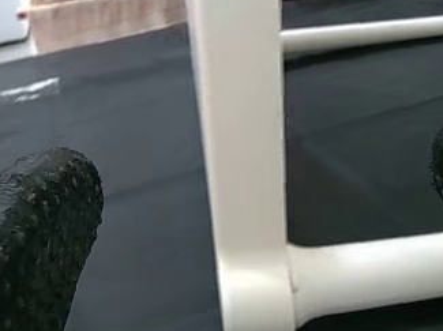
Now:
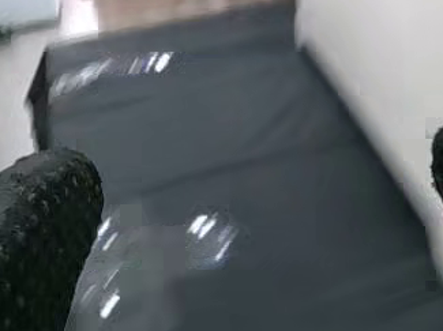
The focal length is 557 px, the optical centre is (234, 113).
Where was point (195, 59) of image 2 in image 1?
[92, 84]
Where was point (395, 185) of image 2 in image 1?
hidden
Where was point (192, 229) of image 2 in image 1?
hidden
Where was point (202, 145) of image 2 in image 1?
hidden
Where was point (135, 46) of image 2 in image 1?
[40, 72]
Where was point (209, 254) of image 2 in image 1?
hidden
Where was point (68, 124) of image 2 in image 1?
out of view
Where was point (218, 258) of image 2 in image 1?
hidden
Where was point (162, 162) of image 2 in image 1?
hidden
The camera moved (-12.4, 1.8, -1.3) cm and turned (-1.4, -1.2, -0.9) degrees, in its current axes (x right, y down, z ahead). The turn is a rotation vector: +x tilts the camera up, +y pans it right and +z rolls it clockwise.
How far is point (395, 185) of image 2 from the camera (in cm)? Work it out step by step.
Match in image 1: hidden, so can't triangulate
Estimated depth ≈ 42.0 cm
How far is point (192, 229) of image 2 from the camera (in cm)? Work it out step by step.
Match in image 1: hidden, so can't triangulate
Estimated depth ≈ 40.4 cm
